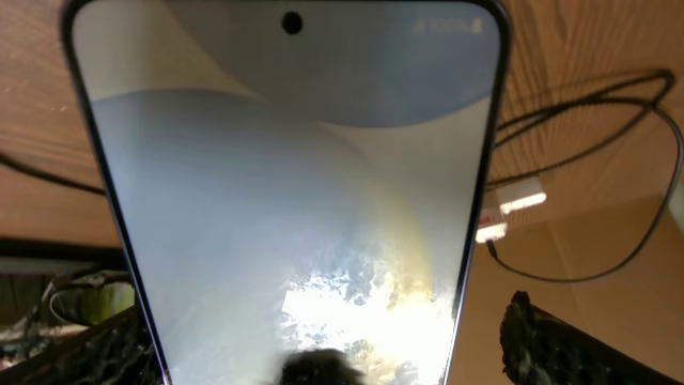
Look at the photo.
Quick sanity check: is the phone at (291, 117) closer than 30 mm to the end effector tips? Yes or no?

no

